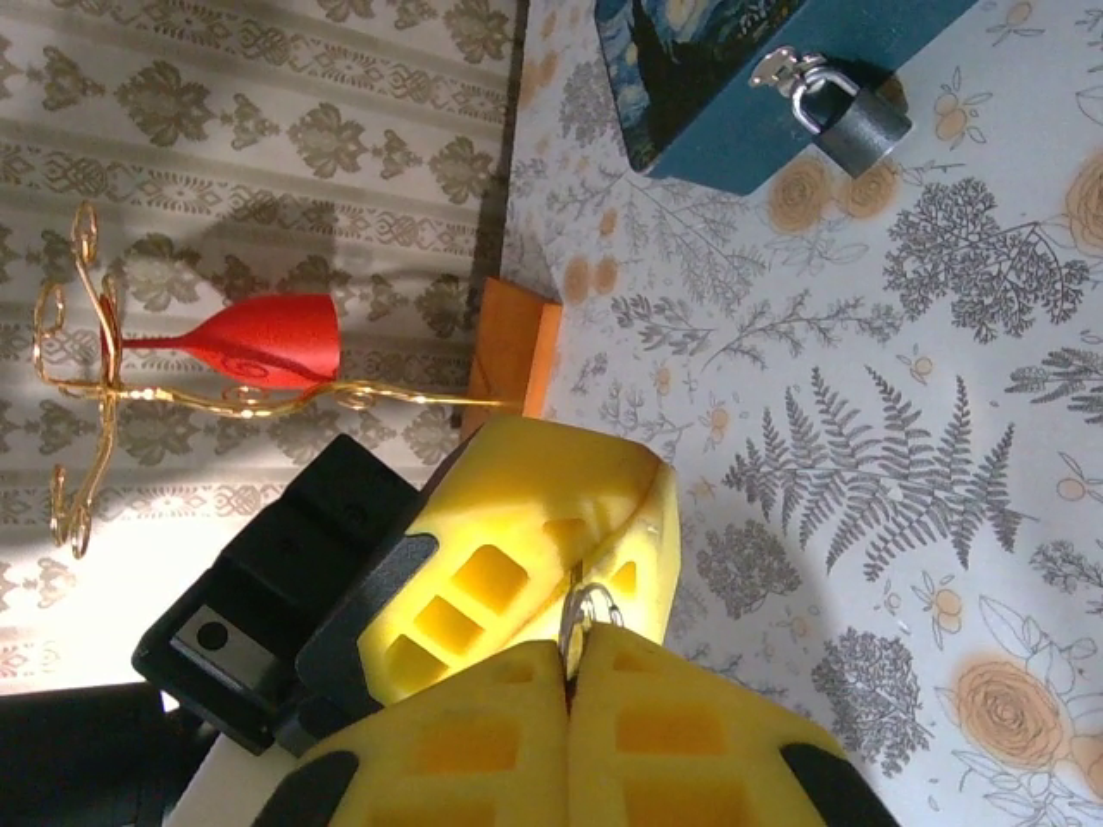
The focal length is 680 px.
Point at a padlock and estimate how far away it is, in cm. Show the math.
Position in the image: (871, 128)
Opposite edges: (800, 75), (887, 154)
Span in the image = sqrt((887 - 800)**2 + (154 - 75)**2) = 118 px
Real span ~ 5.2 cm
Depth = focal length * real span / span in the image = 680 * 5.2 / 118 = 30.0 cm
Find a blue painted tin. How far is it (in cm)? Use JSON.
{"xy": [683, 59], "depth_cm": 31.8}
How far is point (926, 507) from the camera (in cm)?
28.7
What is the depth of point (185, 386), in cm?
61.8
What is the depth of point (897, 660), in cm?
29.6
